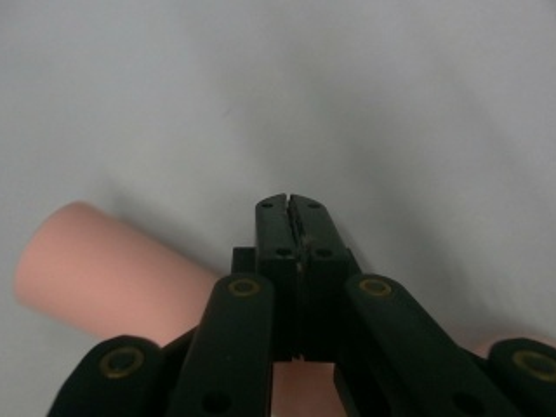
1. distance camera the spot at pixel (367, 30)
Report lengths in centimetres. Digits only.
12.9
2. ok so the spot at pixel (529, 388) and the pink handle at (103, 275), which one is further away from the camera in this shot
pink handle at (103, 275)
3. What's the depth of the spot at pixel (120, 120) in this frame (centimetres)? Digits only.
11.9
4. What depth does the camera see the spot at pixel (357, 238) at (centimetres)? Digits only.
11.8
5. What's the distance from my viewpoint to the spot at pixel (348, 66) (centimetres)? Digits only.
12.7
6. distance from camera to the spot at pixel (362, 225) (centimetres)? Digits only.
11.9
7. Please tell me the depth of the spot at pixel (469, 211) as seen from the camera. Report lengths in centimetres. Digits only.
12.2
